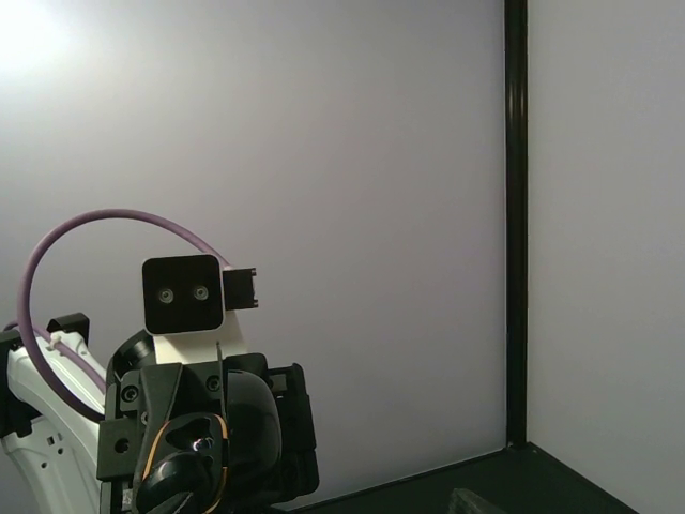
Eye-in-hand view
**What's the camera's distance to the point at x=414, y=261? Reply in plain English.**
Looks like 0.881m.

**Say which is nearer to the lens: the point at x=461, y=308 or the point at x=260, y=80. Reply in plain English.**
The point at x=260, y=80 is nearer the lens.

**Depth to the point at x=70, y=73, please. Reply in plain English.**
About 0.628m.

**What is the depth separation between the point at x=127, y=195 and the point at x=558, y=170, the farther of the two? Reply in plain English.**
The point at x=558, y=170 is farther by 0.171m.

